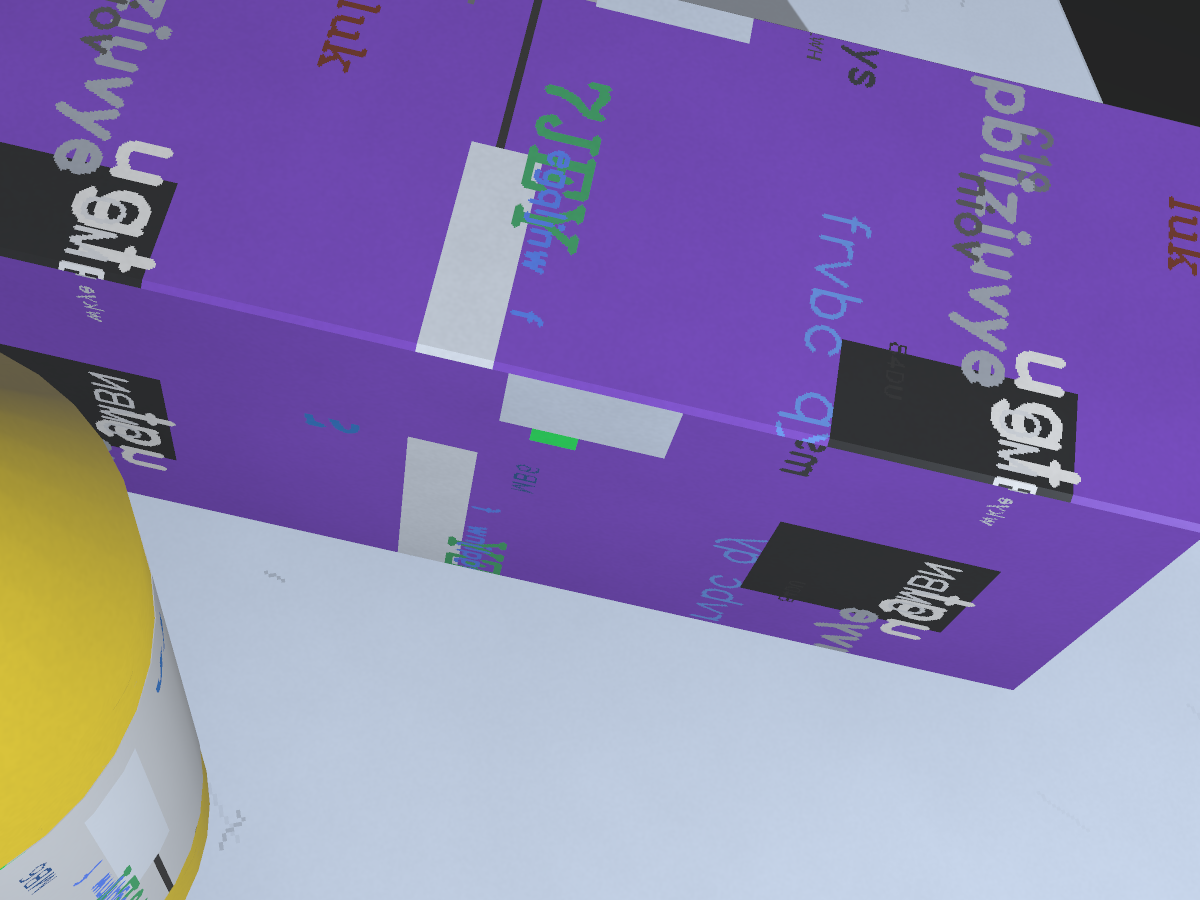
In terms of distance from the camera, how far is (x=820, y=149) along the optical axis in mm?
226

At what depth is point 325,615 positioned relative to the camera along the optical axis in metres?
0.26

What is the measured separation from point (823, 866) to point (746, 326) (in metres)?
0.09

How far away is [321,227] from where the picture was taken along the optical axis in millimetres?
208

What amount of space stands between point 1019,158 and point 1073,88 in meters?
0.11

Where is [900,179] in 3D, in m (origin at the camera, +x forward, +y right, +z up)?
(0.226, 0.042, 0.038)

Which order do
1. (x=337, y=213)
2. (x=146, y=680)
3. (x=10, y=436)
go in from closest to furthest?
(x=10, y=436) < (x=146, y=680) < (x=337, y=213)

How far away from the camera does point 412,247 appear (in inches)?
8.23

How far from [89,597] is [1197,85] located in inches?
64.94

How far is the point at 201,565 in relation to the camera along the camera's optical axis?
25.8 centimetres

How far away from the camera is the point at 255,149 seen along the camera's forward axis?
212 mm

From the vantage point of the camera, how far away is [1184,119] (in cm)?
159.5

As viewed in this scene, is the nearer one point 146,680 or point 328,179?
point 146,680

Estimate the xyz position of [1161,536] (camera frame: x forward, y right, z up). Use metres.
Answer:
(0.211, 0.074, -0.011)

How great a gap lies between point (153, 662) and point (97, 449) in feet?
0.08

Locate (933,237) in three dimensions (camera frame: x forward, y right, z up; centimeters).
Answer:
(22.2, 4.6, 2.9)

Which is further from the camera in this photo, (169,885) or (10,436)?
(169,885)

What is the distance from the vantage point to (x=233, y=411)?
228mm

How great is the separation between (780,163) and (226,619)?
0.367 ft

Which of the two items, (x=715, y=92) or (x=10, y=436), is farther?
(x=715, y=92)

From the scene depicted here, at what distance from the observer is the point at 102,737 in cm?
15.6

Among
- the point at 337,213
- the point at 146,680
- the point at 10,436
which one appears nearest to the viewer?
the point at 10,436

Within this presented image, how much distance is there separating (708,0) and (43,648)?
22.4 cm
